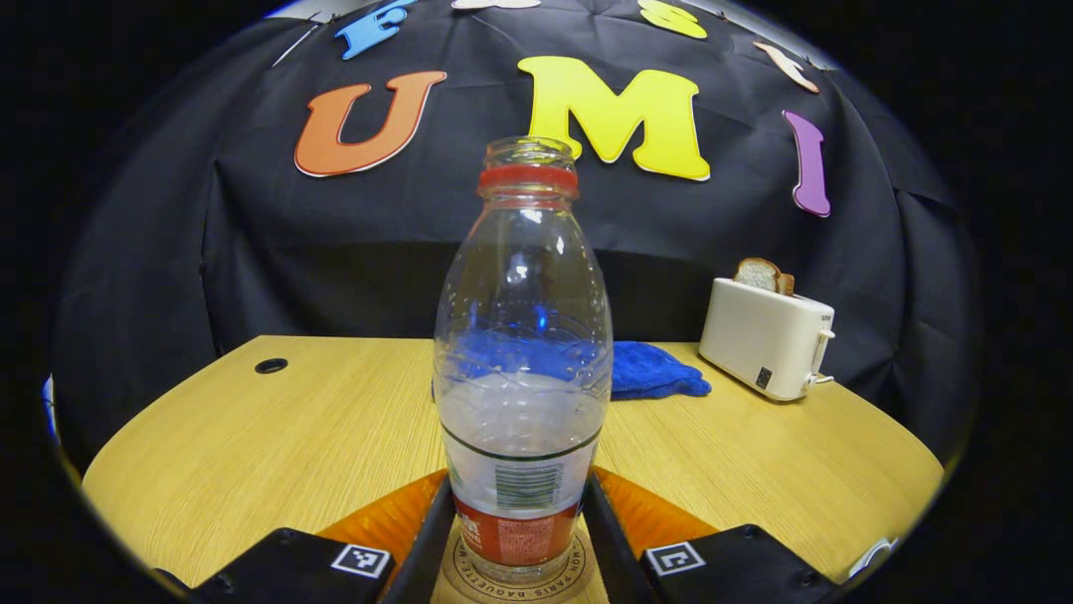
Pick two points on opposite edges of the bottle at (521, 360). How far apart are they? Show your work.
Actual span ≈ 5.5 cm
Edges: (434, 360), (612, 360)
Span in the image = 612 − 434 = 178 px
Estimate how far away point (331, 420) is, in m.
0.265
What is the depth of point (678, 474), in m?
0.221
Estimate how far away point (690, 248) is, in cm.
47.4
